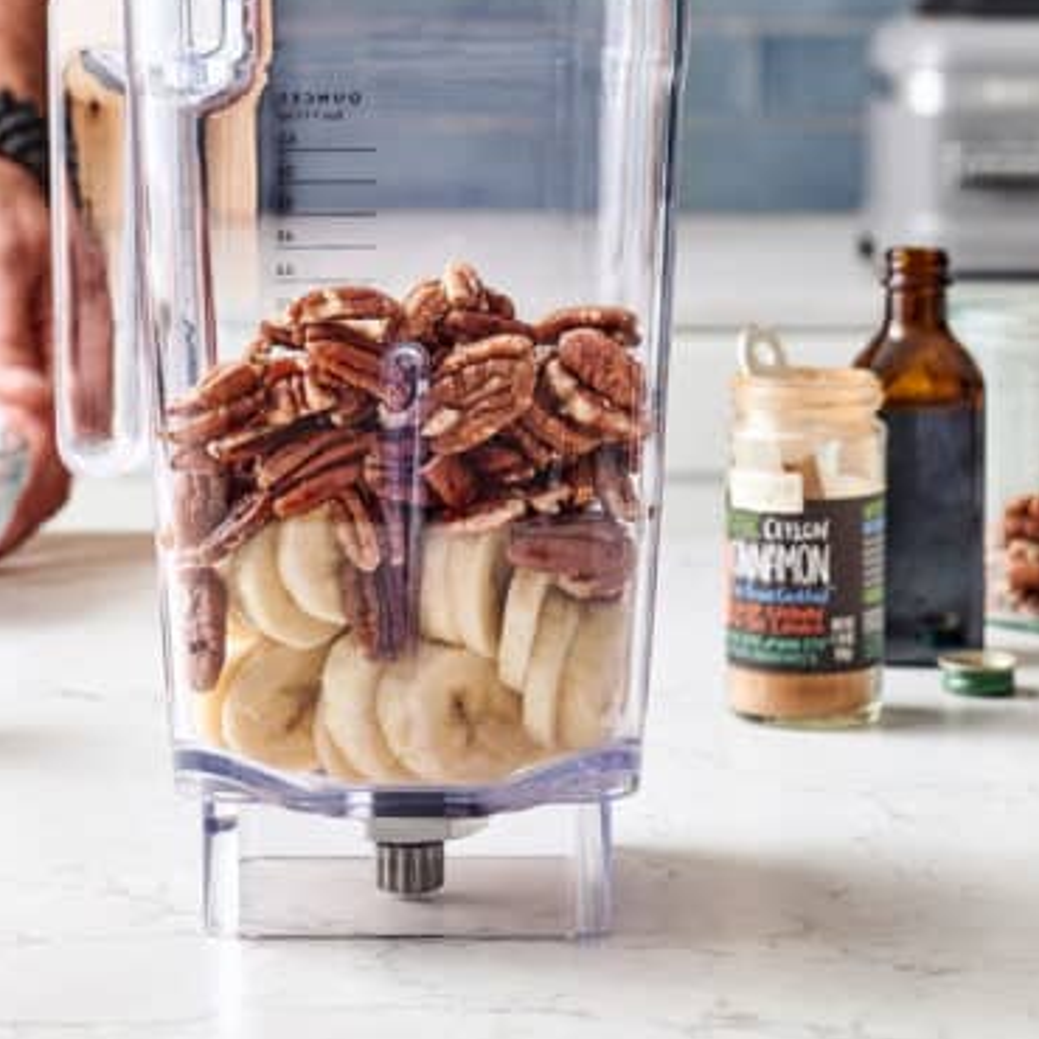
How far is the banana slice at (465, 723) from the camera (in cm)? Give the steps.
Edge pixels: (377, 715), (522, 715)
True size ≈ 3.5 cm
Size in the image = 522 - 377 = 145 px
Focal length ≈ 4510 px
Depth = focal length * true size / size in the image = 4510 * 3.5 / 145 = 108.9 cm
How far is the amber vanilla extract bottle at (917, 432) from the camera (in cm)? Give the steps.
Edge pixels: (908, 246), (948, 654)
True size ≈ 12.4 cm
Size in the image = sqrt((948 - 908)^2 + (654 - 246)^2) = 410 px
Depth = focal length * true size / size in the image = 4510 * 12.4 / 410 = 136.4 cm
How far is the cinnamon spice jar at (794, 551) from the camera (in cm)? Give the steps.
Edge pixels: (772, 335), (772, 724)
True size ≈ 11.1 cm
Size in the image = 724 - 335 = 389 px
Depth = focal length * true size / size in the image = 4510 * 11.1 / 389 = 128.7 cm
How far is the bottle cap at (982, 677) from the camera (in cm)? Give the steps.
Edge pixels: (939, 673), (1017, 673)
True size ≈ 2.3 cm
Size in the image = 1017 - 939 = 78 px
Depth = focal length * true size / size in the image = 4510 * 2.3 / 78 = 133.0 cm
